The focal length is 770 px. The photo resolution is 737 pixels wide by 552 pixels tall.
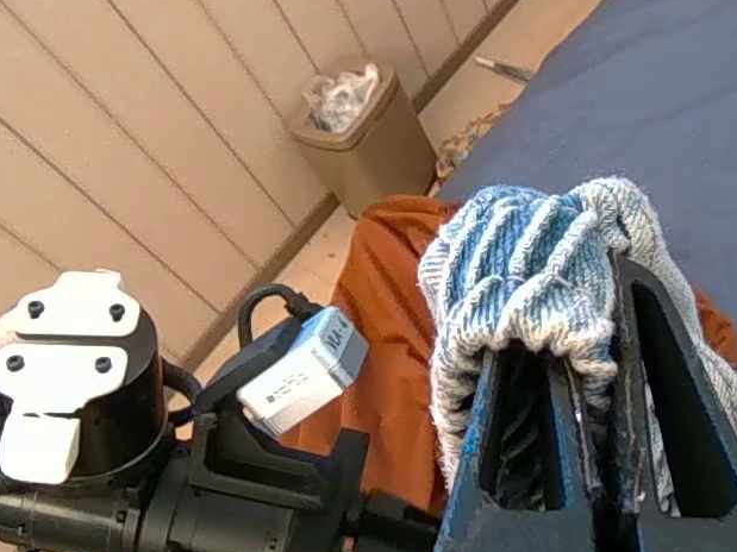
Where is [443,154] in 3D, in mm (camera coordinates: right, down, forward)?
(184, -294, 1857)

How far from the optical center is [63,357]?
0.933ft

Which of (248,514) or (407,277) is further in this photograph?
(407,277)

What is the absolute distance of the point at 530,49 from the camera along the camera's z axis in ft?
6.540

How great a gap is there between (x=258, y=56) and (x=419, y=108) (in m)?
0.526

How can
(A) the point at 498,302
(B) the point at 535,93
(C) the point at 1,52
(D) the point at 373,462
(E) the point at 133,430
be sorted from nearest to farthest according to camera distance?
(A) the point at 498,302, (E) the point at 133,430, (D) the point at 373,462, (B) the point at 535,93, (C) the point at 1,52

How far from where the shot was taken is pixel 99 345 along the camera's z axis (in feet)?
0.948

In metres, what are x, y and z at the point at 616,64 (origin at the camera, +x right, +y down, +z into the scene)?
(0.333, -0.287, 1.001)

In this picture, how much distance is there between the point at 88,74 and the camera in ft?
4.653

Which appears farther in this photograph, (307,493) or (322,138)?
(322,138)

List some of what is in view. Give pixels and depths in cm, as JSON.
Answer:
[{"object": "elastic waistband", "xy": [529, 280], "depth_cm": 11.4}]

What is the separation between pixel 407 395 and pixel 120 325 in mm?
524

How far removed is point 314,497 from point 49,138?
1239mm

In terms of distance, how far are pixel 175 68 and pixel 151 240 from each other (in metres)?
0.344

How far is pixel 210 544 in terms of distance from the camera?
320mm

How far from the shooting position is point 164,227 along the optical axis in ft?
5.398

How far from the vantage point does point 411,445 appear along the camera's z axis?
29.76 inches

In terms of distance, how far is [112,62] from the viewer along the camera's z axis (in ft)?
4.729
